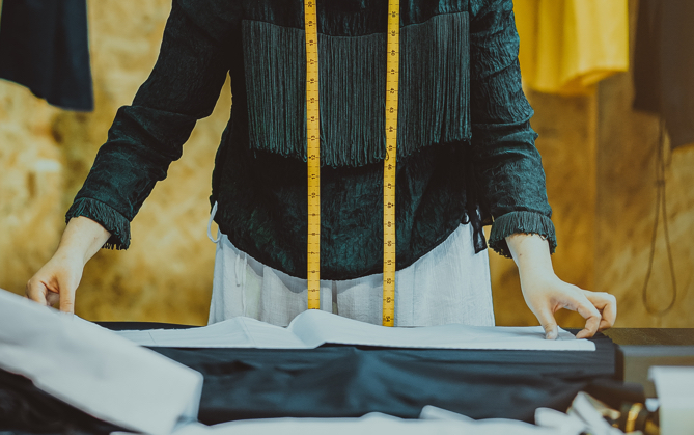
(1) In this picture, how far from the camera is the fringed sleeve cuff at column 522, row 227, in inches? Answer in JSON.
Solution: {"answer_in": 44.0}
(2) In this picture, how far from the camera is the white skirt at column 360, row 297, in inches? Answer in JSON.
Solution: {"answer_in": 51.5}
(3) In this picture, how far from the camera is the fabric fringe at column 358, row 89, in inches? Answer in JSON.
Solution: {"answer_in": 48.9}
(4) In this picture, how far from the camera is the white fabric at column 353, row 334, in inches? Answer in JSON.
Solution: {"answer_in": 41.1}
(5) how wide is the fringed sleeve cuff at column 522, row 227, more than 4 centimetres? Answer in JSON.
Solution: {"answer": true}
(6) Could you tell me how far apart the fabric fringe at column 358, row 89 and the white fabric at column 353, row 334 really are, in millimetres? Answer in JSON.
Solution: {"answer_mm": 412}
